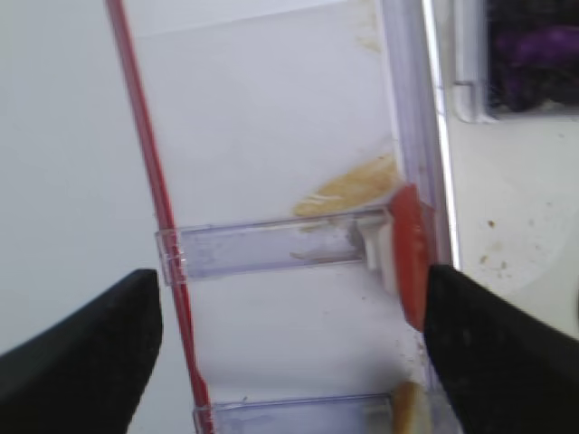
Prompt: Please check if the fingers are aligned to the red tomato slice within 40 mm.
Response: No.

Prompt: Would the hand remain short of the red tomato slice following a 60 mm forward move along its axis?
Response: Yes.

